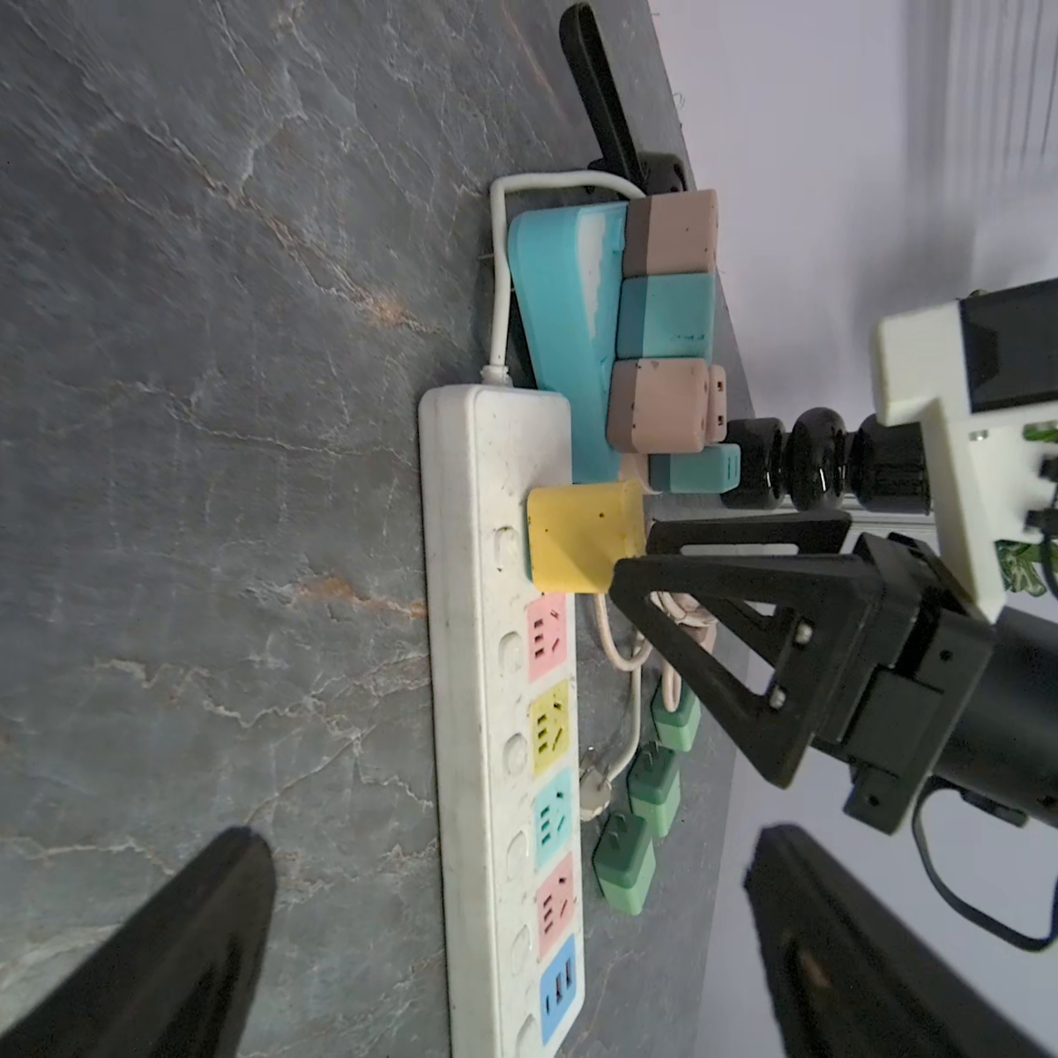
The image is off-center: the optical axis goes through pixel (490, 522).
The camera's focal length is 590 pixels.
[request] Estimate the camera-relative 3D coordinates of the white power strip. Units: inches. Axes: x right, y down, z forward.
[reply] (-0.1, -1.3, 9.0)
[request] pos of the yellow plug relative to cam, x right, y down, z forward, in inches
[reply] (1.3, 0.0, 9.2)
